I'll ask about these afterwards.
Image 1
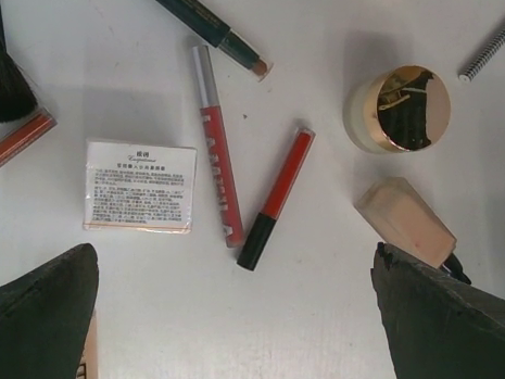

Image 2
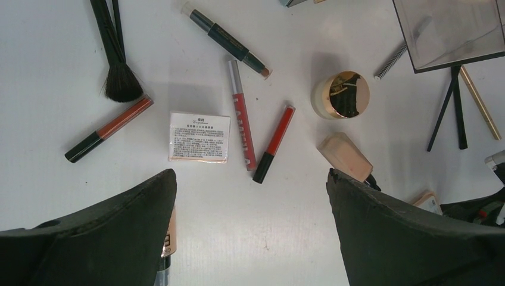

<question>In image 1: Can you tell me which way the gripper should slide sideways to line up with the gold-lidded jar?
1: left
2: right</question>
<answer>2</answer>
